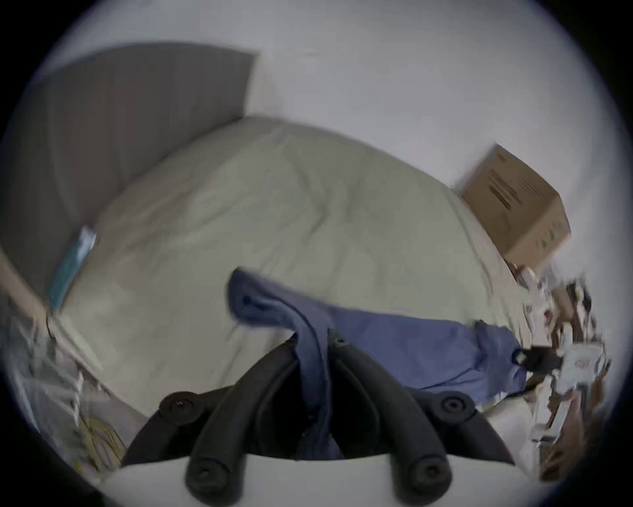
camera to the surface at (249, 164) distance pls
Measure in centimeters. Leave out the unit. 43.7
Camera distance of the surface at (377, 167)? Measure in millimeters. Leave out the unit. 673
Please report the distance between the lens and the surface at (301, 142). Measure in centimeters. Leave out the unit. 63.8
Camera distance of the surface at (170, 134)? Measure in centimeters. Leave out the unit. 34.9
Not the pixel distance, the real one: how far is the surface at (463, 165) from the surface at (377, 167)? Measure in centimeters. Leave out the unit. 76.9
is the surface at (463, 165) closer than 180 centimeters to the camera yes
